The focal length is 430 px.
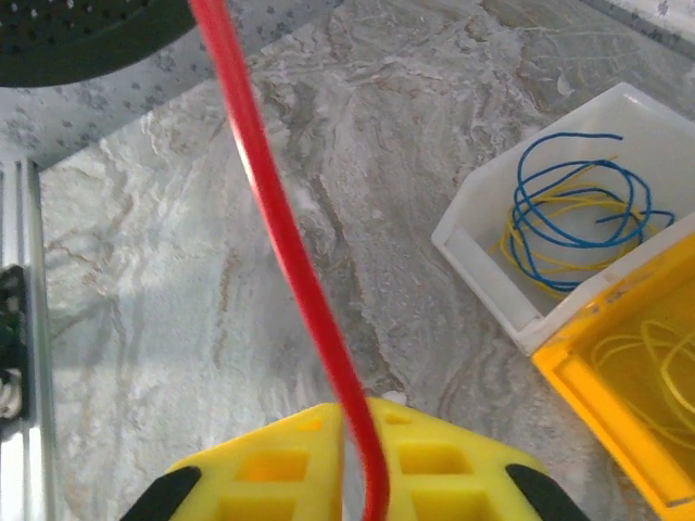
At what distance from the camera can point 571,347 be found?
267 mm

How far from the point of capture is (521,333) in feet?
0.957

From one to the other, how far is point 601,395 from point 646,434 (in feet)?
0.094

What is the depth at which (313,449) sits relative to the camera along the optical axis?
7.0 centimetres

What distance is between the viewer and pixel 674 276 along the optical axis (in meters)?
0.268

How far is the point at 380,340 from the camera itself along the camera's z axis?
35.5 centimetres

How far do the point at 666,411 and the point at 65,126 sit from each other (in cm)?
78.2

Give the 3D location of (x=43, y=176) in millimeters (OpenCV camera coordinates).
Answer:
(-435, -121, 599)

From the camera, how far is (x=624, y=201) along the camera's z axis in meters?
0.339

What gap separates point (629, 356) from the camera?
11.46 inches

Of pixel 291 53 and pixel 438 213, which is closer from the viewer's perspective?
pixel 438 213

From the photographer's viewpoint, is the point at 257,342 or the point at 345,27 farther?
the point at 345,27

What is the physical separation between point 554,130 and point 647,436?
213mm

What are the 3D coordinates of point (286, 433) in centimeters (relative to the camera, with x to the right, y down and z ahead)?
(-1.1, 3.1, 7.5)

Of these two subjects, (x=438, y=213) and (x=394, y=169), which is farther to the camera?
(x=394, y=169)

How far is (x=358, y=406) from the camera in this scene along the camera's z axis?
0.194ft

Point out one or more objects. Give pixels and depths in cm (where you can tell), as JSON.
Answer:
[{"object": "yellow bin", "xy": [608, 402], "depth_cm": 25.3}, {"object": "red cable", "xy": [285, 250]}, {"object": "white bin", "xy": [478, 271], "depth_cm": 32.0}, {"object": "black spool", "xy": [87, 33]}]

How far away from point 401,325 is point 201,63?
53.3 cm
